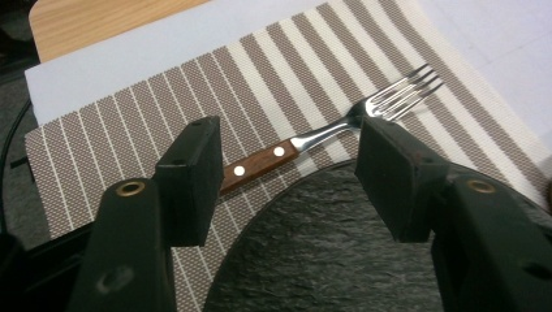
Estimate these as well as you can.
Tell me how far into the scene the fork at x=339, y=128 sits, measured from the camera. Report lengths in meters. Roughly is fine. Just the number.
0.23
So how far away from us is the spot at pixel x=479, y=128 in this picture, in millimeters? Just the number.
233
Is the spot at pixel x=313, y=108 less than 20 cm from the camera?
No.
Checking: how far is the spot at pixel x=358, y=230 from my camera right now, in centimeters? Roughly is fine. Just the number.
18
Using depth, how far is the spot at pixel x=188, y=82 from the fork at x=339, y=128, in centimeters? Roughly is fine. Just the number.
14
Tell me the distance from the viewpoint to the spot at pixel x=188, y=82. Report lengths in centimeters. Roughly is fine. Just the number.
25
